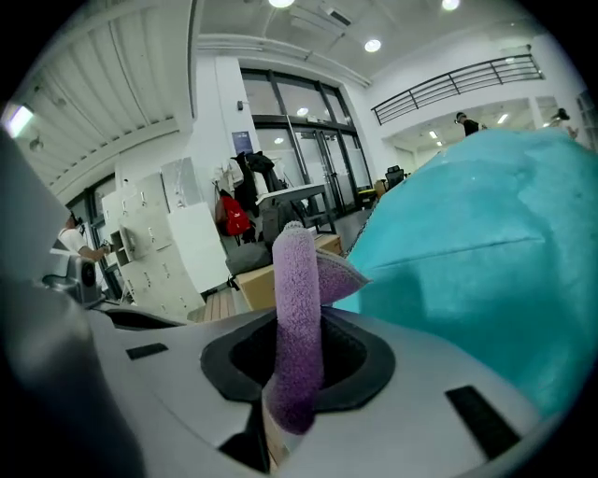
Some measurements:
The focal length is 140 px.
How far is pixel (207, 217) from where the picture was taken? [feet] No need to be exact.
5 feet.

In terms of distance from the camera, does the folded purple cloth at (299, 300) exceed pixel (378, 173)? Reply YES or NO.
NO.

How far away from the viewer does pixel (201, 175) sit? [feet] No need to be exact.
6 feet.

How far does the folded purple cloth at (299, 300) sit from pixel (201, 175)? [feet] No need to be exact.
8 feet.

Estimate depth: pixel (383, 206). [feet] No need to be exact.
1 foot.

Verify: pixel (408, 289) has smaller depth from the camera than pixel (276, 224). Reply YES or NO.
YES.

